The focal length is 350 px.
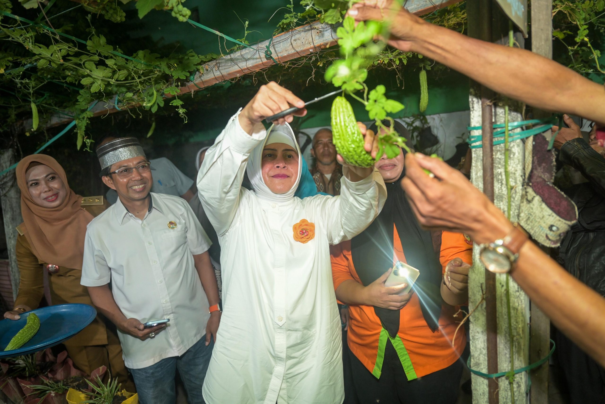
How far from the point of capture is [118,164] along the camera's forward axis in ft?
10.0

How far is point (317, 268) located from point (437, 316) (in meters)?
0.86

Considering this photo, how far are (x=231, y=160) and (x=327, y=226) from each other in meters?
0.79

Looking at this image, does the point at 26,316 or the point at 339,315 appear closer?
the point at 339,315

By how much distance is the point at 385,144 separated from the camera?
119cm

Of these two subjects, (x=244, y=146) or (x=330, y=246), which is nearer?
(x=244, y=146)

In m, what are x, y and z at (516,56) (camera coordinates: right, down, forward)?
(0.70, -0.47, 1.14)

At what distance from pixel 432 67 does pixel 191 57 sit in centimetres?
284

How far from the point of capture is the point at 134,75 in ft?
10.3

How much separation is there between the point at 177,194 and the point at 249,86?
5.93ft

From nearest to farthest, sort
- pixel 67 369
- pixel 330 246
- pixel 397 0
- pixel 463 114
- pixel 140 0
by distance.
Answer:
pixel 397 0 < pixel 140 0 < pixel 330 246 < pixel 67 369 < pixel 463 114

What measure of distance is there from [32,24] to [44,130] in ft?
7.49

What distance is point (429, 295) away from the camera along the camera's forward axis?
7.58ft

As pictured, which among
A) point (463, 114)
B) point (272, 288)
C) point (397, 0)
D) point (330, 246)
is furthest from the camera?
point (463, 114)

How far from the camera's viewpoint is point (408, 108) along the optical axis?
5098 mm

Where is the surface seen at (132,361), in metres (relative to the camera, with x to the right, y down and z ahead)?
(-1.42, 1.33, 2.93)

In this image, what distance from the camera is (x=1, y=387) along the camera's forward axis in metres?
3.55

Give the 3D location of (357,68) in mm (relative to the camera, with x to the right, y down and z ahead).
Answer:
(189, -453, 1190)

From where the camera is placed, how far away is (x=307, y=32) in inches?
98.3

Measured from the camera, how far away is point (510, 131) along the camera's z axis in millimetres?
1353

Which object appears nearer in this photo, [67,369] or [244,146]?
[244,146]

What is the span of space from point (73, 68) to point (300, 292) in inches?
112

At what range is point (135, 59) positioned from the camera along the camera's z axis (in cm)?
302
